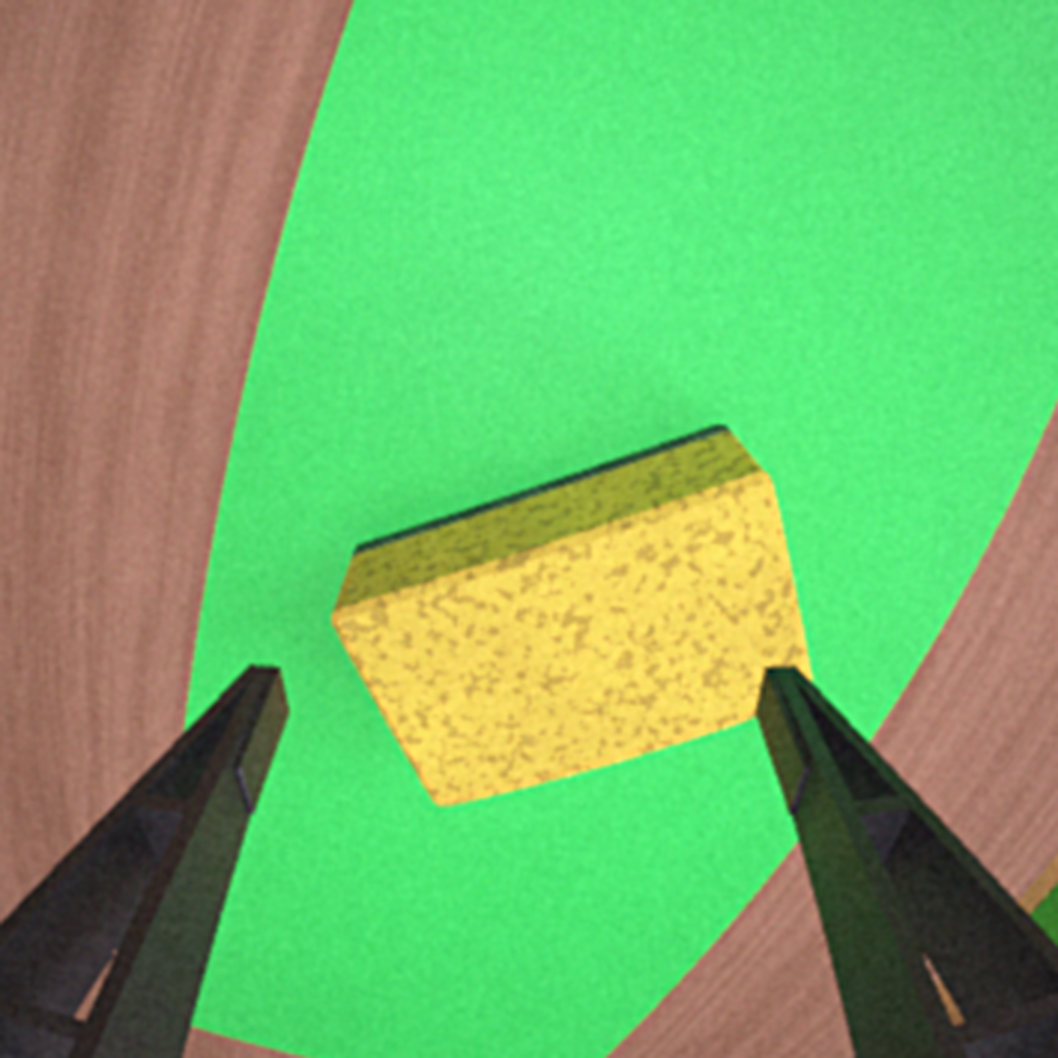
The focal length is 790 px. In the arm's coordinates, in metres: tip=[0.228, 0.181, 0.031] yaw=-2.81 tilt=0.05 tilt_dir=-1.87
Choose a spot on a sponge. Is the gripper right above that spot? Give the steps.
Sponge: pixel (575, 617)
Spot straight below the gripper: (509, 427)
Offset right in the picture ≈ 0.015 m
Offset up in the picture ≈ -0.035 m
Picture right, in the arm's axes = (cos(yaw), sin(yaw)) = (cos(-2.81), sin(-2.81)) = (-0.946, -0.326)
Picture up, in the arm's axes = (-sin(yaw), cos(yaw)) = (0.326, -0.946)
Move = offset right · picture right + offset up · picture up = 0.015 · (-0.946, -0.326) + (-0.035) · (0.326, -0.946) = (-0.026, 0.028) m
New position = tip + move = (0.228, 0.181) + (-0.026, 0.028) = (0.202, 0.209) m
Distance to move = √((-0.026)² + 0.028²) = 0.038 m
Lined up (within 0.02 m)? 0.038 ≥ 0.02, so no
